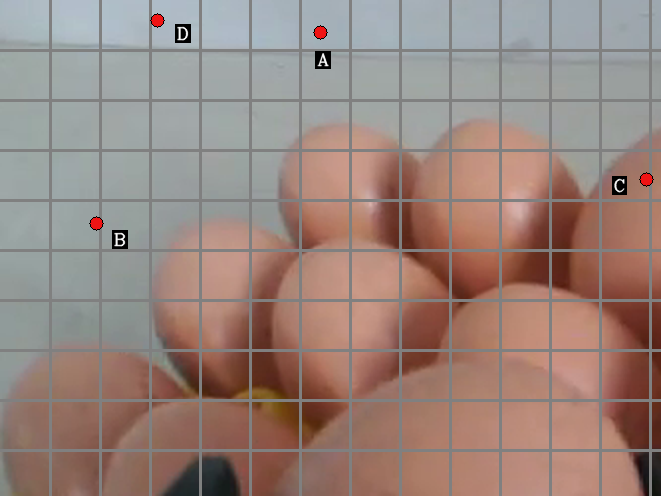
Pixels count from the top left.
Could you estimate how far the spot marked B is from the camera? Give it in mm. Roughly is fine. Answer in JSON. {"estimate_mm": 482}
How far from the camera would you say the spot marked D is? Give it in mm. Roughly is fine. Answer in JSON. {"estimate_mm": 632}
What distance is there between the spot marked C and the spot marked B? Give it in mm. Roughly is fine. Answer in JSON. {"estimate_mm": 341}
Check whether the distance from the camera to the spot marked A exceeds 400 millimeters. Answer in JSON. {"estimate": true}
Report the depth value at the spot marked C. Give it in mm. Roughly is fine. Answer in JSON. {"estimate_mm": 188}
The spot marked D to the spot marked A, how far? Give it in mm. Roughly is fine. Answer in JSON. {"estimate_mm": 162}
